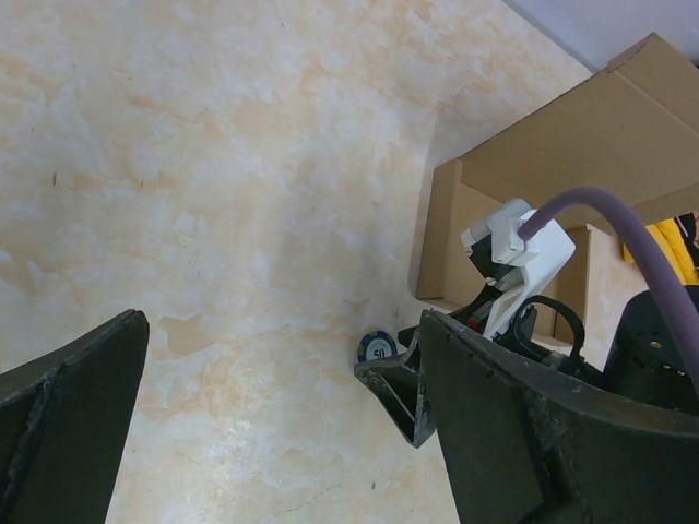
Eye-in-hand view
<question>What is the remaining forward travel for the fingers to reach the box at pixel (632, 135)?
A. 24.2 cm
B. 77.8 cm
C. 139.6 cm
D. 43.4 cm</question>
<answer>A</answer>
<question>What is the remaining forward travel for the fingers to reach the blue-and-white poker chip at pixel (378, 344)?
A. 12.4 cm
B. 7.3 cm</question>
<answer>A</answer>
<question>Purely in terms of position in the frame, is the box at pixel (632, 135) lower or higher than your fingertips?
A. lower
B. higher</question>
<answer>B</answer>
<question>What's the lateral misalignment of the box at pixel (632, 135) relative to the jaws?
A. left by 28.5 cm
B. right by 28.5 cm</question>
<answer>B</answer>
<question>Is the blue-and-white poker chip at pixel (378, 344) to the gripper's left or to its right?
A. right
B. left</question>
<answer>A</answer>
